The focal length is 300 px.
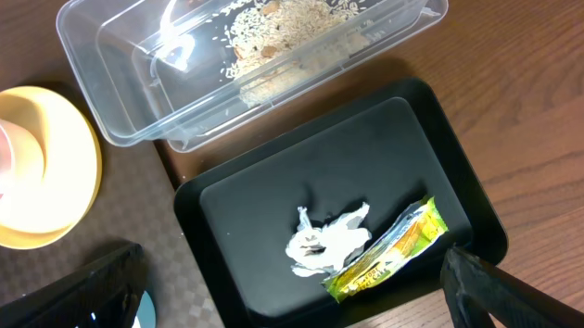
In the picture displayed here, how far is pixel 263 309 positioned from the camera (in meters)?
0.32

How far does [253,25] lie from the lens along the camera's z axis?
0.32 meters

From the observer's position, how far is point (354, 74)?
0.32 m

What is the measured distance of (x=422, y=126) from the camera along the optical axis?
30.4 centimetres

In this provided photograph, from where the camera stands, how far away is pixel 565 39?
0.958ft

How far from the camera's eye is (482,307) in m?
0.08

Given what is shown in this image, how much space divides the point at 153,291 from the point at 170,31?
289 millimetres

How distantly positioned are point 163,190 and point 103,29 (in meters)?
0.17

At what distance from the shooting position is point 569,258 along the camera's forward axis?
28.5 cm

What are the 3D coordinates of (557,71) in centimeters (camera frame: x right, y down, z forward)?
(26.0, -9.0, 29.2)

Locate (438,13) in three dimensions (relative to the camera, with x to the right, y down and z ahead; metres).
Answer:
(0.150, -0.154, 0.305)

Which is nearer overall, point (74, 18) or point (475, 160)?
point (74, 18)

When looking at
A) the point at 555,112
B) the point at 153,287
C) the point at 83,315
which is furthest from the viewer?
the point at 153,287

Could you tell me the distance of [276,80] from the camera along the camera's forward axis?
1.021 ft

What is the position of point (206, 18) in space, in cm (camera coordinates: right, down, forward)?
(-9.4, -16.0, 32.7)

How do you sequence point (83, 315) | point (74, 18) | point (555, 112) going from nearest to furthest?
1. point (83, 315)
2. point (74, 18)
3. point (555, 112)

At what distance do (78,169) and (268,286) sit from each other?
255 mm

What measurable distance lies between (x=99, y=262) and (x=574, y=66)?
0.41m

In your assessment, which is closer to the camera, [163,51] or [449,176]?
[449,176]

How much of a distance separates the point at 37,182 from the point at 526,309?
0.45 metres

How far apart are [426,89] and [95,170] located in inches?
14.21

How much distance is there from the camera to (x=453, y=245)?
0.976 ft

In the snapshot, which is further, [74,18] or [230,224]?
[230,224]
